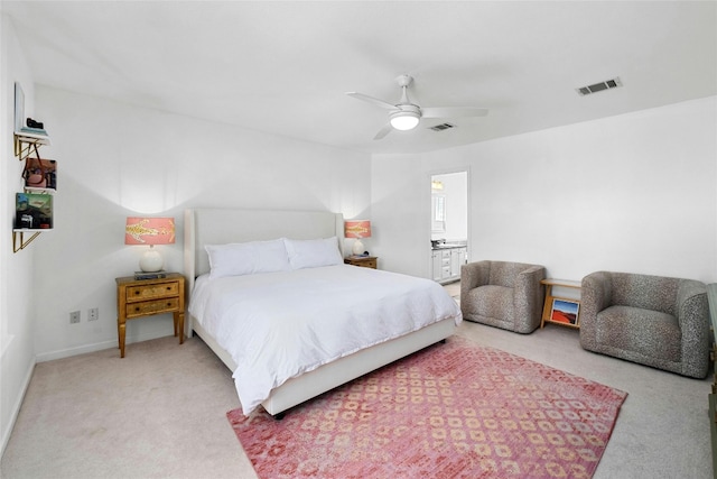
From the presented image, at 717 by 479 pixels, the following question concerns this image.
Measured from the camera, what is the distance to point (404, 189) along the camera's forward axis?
576 cm

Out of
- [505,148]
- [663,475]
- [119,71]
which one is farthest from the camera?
[505,148]

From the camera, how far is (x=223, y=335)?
2.49 meters

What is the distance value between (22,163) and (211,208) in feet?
5.53

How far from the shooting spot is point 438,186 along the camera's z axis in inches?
291

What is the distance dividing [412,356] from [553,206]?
279 centimetres

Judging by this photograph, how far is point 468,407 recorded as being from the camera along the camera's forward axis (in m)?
2.25

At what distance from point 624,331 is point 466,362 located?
1.49 metres

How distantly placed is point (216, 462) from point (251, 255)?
7.41ft

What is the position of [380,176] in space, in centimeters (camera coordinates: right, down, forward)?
(39, -113, 575)

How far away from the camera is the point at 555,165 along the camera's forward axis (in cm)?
416

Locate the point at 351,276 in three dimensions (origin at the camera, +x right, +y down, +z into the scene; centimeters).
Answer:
(-8, 41, 352)

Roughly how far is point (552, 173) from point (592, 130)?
0.62 m

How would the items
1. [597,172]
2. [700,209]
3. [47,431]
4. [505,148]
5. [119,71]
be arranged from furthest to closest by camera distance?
[505,148], [597,172], [700,209], [119,71], [47,431]

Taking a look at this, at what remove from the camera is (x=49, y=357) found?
9.82ft

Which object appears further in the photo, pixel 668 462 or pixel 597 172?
pixel 597 172

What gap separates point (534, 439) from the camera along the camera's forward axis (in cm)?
193

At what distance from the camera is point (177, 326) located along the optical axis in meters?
3.50

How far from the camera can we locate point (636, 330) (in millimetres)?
2896

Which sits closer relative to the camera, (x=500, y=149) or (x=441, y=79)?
(x=441, y=79)

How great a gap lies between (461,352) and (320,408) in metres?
1.59

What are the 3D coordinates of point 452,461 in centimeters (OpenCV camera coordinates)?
(51, 121, 175)
